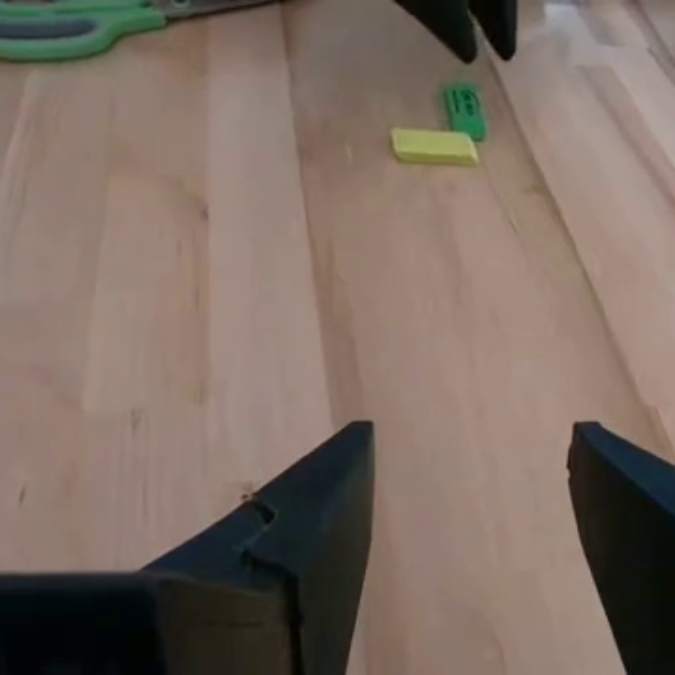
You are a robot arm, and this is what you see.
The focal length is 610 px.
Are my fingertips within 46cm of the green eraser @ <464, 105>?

yep

